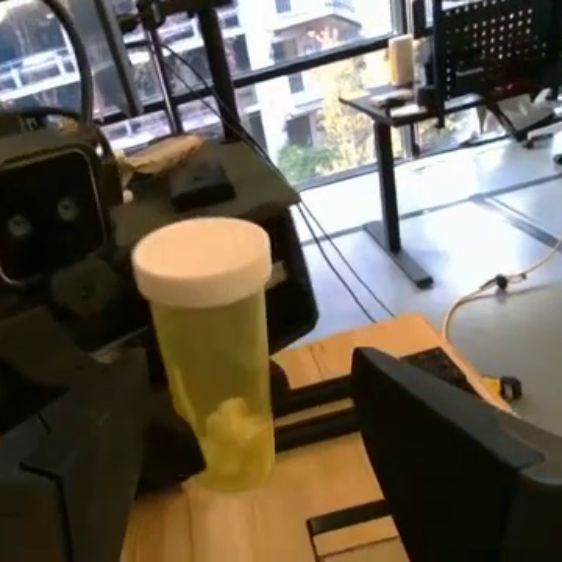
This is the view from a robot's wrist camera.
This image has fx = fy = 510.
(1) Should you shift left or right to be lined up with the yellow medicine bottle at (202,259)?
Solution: left
